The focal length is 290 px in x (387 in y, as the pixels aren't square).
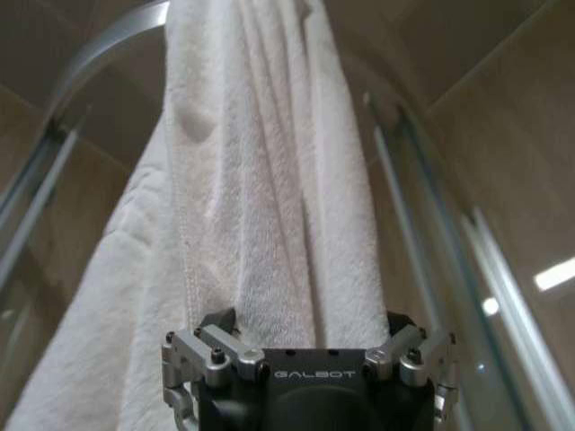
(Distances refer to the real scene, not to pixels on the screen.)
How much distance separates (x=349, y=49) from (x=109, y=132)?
2.912 ft

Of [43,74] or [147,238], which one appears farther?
[43,74]

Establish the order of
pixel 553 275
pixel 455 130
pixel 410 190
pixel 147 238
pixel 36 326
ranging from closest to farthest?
pixel 147 238 < pixel 410 190 < pixel 553 275 < pixel 36 326 < pixel 455 130

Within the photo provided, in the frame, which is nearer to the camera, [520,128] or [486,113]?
[520,128]

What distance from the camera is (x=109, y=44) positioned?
1.511 feet

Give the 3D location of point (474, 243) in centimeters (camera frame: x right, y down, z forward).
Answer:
(45.0, 4.4, 71.0)

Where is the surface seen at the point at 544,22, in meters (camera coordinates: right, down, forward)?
(0.710, -0.412, 0.817)

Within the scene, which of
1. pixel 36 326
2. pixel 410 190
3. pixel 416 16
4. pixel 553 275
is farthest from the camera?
pixel 416 16

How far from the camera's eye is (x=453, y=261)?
15.10 inches

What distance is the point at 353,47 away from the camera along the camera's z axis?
1.591 feet

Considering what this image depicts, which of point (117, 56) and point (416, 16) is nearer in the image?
point (117, 56)

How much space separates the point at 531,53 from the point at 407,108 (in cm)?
57.4

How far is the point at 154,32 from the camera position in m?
0.442

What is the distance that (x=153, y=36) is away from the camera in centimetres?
44.8

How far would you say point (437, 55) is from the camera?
88.9cm

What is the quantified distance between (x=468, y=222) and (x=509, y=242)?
0.311ft

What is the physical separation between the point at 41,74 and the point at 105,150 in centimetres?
22.8

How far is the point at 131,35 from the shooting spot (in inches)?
17.61

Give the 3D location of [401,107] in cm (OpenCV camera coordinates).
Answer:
(20.2, -15.4, 53.3)

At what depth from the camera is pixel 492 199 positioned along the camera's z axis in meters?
0.764

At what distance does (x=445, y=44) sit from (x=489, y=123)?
218mm

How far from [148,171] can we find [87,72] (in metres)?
0.301

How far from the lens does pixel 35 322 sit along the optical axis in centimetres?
72.5
